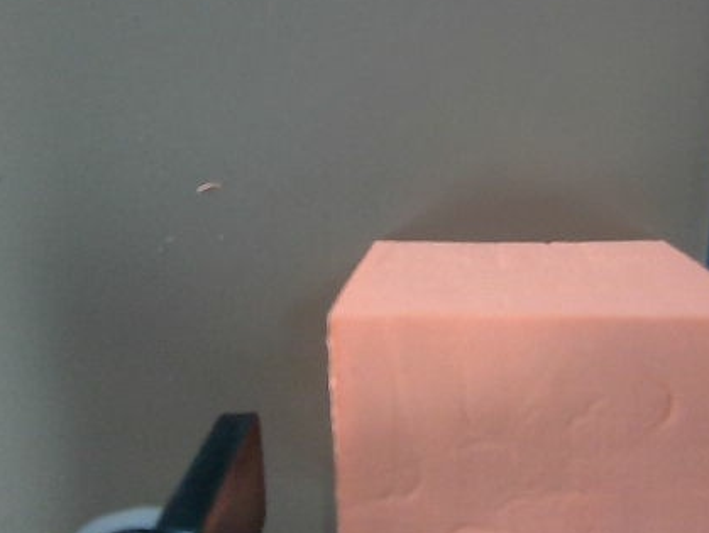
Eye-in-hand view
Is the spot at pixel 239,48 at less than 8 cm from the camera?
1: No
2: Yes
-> 1
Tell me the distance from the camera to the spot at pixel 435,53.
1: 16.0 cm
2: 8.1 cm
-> 1
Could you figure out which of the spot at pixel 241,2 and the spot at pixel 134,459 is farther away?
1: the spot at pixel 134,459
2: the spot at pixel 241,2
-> 1
